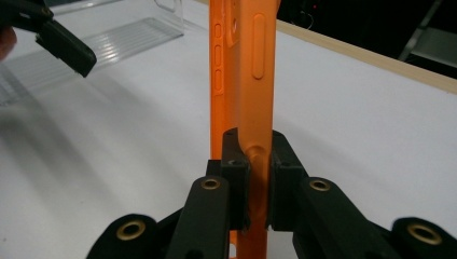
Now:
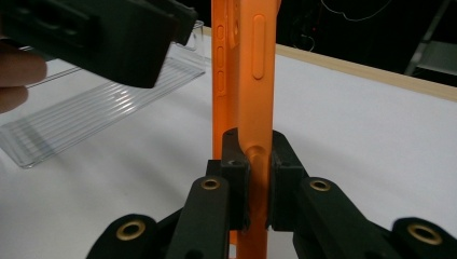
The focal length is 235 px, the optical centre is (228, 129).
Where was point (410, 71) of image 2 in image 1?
[403, 57]
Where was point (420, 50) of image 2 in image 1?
[416, 36]
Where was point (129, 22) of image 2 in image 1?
moved
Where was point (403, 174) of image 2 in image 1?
[340, 133]
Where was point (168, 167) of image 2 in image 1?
[133, 114]
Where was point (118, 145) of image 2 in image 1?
[90, 92]
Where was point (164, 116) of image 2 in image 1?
[137, 70]
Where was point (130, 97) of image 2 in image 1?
[108, 52]
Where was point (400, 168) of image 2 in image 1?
[338, 128]
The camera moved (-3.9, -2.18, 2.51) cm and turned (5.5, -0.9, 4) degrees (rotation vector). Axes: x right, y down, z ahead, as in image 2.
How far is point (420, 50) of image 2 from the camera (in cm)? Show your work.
Match in image 1: (416, 36)
Lens distortion: small
Without the rotation = (416, 36) rotated by (-5.5, 0.9, -4) degrees = (409, 48)
Parallax in x = 409 - 420 = -11 px
Pixels from centre = 409 - 228 = 181 px
Depth = (focal length · move right - pixels from centre · move ahead) / parallax = (235 · (-3.9) - 181 · 2.51) / (-11) = (-916.5 - 454.31) / (-11) = -1370.81 / (-11) = 124.6 cm
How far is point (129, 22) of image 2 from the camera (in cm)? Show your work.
Match in image 1: it moved, so can't triangulate
Depth by eye ≈ 6.0 cm
